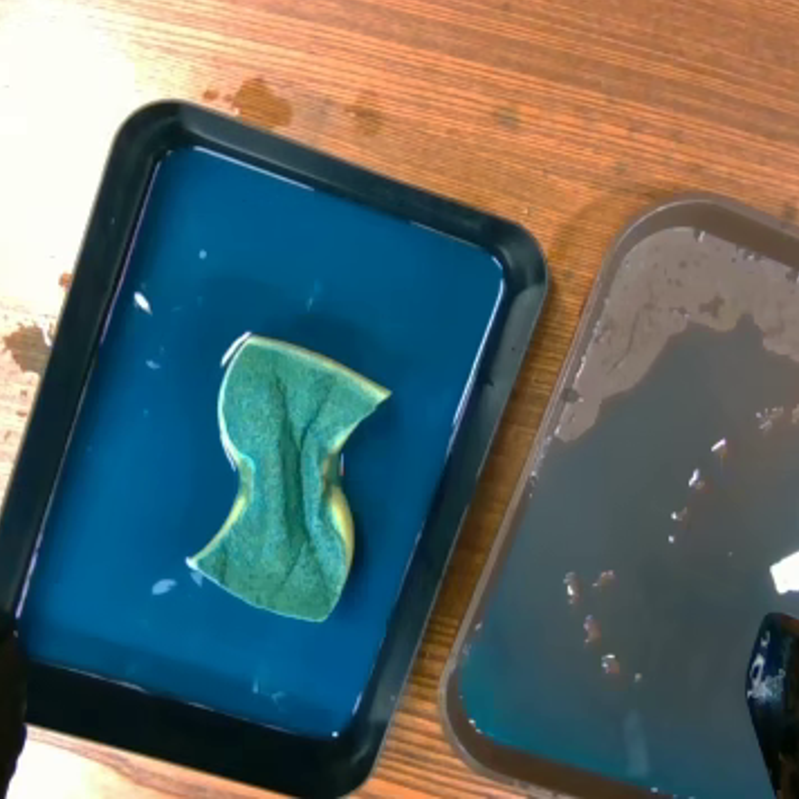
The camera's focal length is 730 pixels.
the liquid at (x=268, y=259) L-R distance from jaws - 55 mm left
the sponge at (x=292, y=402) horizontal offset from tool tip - 40 mm left
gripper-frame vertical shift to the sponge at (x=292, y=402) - 67 mm down
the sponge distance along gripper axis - 208 mm
